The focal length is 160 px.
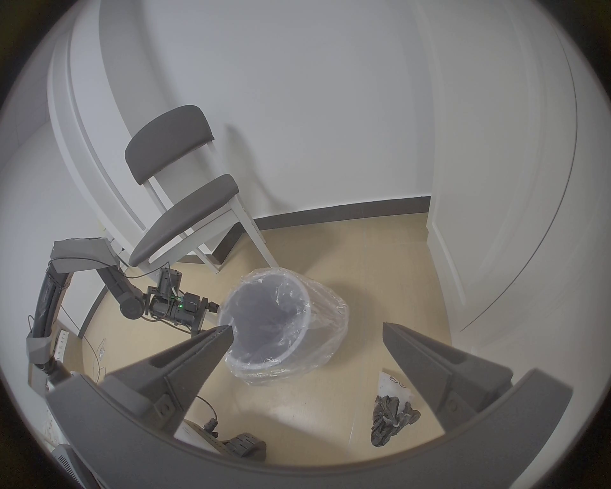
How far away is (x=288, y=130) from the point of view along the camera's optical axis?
0.602m

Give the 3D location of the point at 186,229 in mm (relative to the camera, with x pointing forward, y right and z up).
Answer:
(356, -297, 39)

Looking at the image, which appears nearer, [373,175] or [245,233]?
[373,175]

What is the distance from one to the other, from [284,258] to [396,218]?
58.7cm

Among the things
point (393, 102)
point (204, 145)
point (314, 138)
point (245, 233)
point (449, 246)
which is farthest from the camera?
point (245, 233)

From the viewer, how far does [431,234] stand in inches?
19.26

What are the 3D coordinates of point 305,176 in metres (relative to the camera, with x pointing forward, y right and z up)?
(0.739, 0.005, 0.318)

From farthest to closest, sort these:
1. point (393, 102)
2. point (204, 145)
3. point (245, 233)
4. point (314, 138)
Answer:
point (245, 233)
point (204, 145)
point (314, 138)
point (393, 102)

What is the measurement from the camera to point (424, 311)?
42.1 centimetres

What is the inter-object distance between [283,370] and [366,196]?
0.743 meters

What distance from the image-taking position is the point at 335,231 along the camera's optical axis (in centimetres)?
81.8

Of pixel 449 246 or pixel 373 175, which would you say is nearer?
pixel 449 246

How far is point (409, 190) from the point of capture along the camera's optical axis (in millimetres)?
658

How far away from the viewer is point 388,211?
0.755 m

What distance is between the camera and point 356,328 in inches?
18.34

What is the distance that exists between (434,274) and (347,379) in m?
0.449

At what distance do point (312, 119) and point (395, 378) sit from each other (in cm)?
88.6

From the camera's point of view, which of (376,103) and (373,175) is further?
(373,175)

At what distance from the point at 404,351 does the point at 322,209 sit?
0.813 metres

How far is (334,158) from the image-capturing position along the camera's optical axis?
65.0cm

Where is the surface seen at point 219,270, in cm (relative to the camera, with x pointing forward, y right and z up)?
(89.3, -49.7, -14.8)

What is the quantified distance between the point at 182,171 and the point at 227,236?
1.525ft

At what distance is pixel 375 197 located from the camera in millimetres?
729
